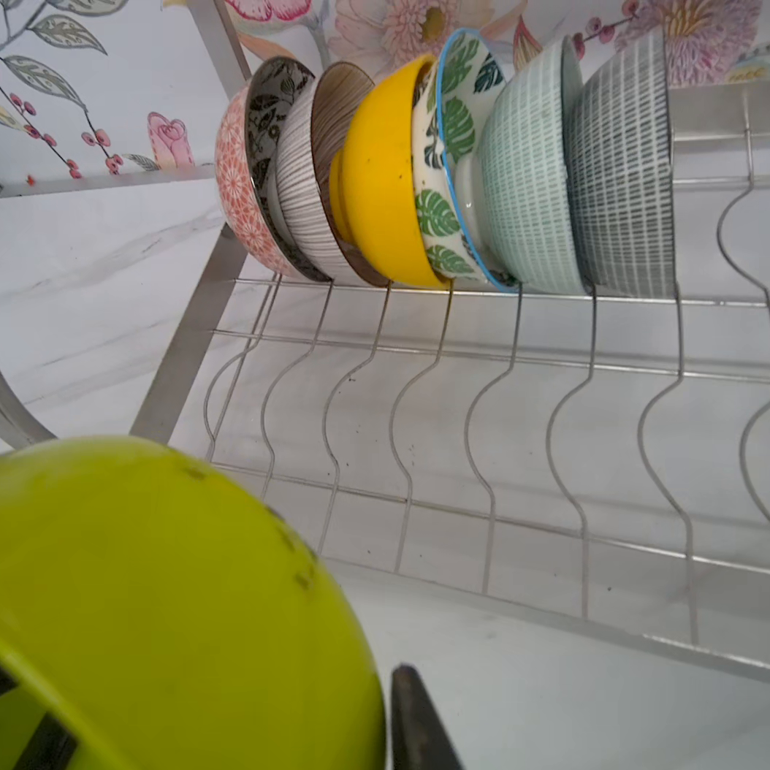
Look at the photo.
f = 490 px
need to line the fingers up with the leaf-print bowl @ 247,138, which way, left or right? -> left
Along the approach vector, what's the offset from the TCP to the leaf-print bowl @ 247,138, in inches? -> 9.2 inches
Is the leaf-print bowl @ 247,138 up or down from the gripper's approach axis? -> up
